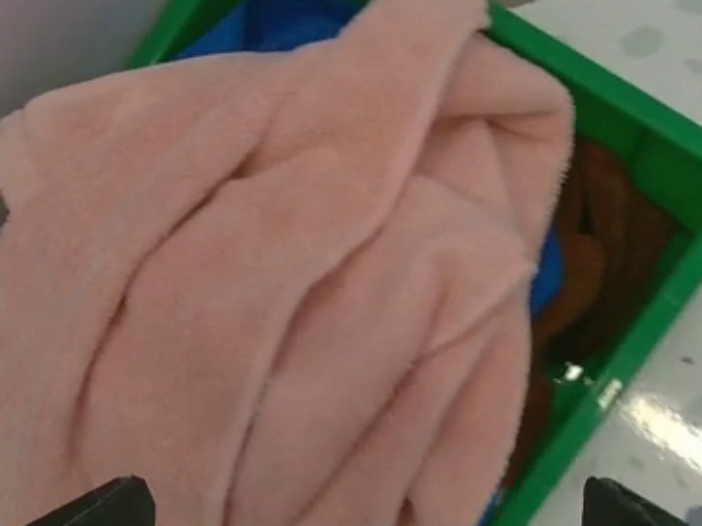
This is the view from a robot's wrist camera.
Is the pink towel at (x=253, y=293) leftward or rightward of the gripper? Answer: left
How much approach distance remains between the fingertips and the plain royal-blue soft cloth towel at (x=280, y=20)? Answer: 245 mm
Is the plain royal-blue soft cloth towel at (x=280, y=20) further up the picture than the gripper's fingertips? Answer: yes
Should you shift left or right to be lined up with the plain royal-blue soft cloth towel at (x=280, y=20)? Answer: left
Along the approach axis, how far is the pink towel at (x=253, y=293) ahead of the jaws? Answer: 84 mm
